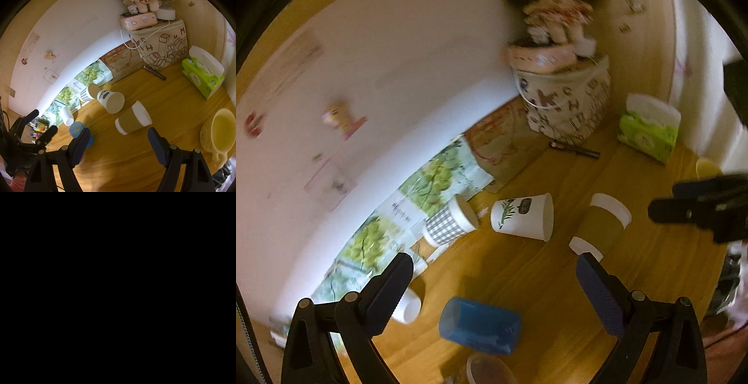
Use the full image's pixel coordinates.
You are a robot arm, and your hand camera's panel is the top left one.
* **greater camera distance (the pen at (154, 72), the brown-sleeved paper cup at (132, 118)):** The pen.
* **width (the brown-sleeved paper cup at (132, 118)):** 0.06 meters.
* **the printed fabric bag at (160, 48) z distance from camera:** 0.23 meters.
